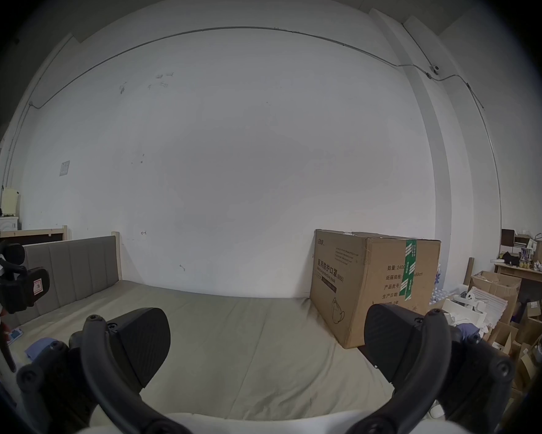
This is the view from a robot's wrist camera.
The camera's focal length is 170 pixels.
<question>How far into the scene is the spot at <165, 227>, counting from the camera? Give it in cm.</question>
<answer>109.5 cm</answer>
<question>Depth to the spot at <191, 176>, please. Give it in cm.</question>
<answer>112.3 cm</answer>
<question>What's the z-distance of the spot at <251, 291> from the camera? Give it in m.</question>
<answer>1.144 m</answer>
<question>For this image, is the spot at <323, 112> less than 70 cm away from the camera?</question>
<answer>nope</answer>
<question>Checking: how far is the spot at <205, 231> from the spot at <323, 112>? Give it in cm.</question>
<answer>128.5 cm</answer>
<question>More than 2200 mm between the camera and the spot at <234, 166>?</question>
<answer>nope</answer>
